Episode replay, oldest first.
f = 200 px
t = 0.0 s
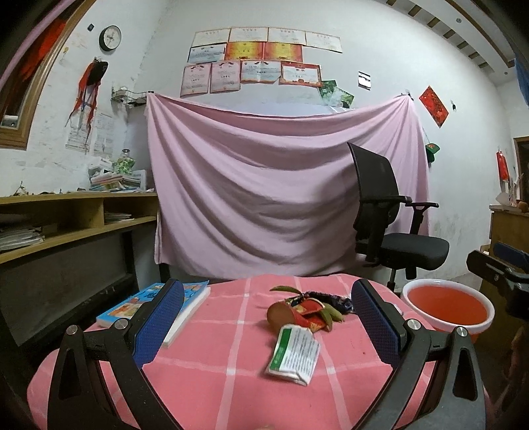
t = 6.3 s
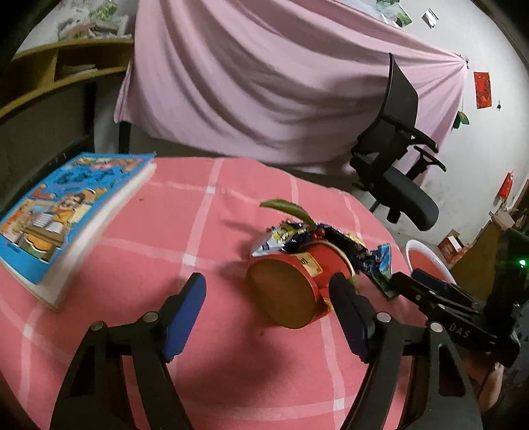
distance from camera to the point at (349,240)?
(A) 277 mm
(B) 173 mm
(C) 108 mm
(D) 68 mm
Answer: B
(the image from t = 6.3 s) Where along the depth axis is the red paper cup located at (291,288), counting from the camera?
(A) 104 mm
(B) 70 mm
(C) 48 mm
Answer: A
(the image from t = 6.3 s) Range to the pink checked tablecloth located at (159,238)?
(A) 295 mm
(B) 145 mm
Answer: B
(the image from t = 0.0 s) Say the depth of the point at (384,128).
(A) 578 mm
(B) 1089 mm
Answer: B
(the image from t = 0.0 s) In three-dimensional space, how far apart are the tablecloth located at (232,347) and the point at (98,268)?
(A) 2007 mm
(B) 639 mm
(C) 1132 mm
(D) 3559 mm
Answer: C
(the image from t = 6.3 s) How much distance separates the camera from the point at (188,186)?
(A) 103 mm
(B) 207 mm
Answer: B
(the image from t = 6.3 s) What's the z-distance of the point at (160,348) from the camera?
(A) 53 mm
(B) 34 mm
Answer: A
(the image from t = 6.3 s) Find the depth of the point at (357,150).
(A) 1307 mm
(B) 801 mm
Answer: B
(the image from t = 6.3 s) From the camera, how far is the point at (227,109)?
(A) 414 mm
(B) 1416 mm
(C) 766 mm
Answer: C
